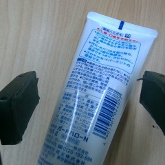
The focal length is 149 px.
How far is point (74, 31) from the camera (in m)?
0.140
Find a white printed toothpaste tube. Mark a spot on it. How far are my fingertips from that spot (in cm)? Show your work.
Where the fingertips would meet: pixel (92, 91), depth ≈ 11.2 cm
White printed toothpaste tube: pixel (98, 99), depth ≈ 10.7 cm
Forward = object depth - fingertip depth = 10.7 - 11.2 = -0.5 cm
Right of the fingertips ≈ 0.4 cm
Down from the fingertips ≈ 0.6 cm
Total distance = sqrt(forward^2 + right^2 + down^2) = sqrt((-0.5)^2 + 0.4^2 + 0.6^2) = 0.9 cm
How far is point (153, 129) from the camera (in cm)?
11.6
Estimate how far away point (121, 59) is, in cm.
11.8
